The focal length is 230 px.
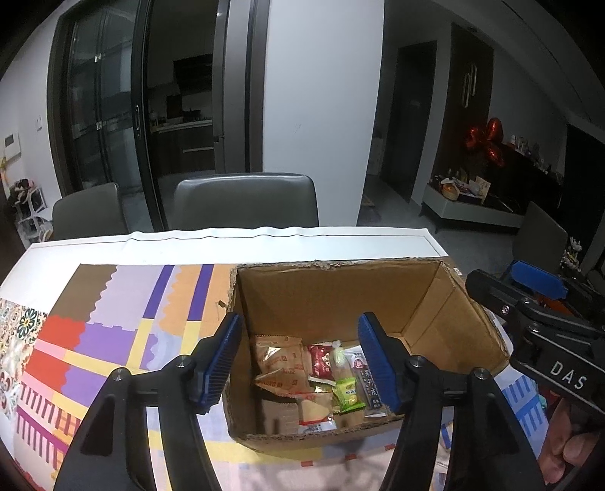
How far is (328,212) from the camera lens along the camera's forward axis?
1.403 m

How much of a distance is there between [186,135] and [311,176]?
7.873 feet

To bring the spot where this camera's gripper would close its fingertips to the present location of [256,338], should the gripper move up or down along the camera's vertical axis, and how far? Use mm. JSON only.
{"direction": "down", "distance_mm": 63}

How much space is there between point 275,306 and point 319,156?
3.663 feet

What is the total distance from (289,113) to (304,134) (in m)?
0.139

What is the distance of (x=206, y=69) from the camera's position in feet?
7.098

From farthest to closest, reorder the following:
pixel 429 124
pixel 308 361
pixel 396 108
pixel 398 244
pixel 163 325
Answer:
pixel 396 108 > pixel 429 124 > pixel 398 244 > pixel 163 325 > pixel 308 361

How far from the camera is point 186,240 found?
498mm

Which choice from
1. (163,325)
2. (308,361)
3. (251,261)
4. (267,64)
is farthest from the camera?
(267,64)

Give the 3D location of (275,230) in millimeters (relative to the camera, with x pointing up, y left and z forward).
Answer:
(63, 57, 543)

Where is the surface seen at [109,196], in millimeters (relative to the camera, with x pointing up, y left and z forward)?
(191, 603, 539)

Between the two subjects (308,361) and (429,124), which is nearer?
(308,361)

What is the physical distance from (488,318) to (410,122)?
300.3cm

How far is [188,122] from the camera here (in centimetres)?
250.8

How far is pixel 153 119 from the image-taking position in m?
2.484

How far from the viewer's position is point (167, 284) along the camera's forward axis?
0.382m

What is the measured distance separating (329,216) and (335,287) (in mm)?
1229

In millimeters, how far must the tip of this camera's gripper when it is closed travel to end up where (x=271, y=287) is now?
95

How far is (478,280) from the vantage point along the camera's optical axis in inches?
4.22

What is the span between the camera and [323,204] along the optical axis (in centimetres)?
136.7

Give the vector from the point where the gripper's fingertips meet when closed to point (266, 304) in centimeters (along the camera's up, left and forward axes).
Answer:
(-1.4, 3.4, 10.4)

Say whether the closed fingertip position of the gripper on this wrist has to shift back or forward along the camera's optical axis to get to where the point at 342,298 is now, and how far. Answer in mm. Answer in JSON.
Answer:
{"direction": "forward", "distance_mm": 115}

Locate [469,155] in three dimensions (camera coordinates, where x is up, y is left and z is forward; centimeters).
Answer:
(110.0, -185.1, 185.0)

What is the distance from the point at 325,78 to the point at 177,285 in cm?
113.0

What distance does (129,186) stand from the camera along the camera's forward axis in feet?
4.525

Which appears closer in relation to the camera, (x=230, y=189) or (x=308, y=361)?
(x=308, y=361)
